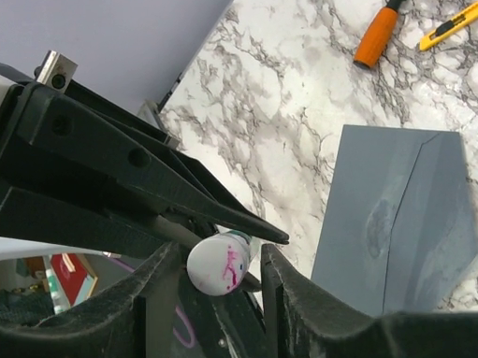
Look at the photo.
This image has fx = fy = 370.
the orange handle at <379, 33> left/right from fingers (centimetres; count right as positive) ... 17
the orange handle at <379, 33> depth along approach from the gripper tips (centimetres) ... 32
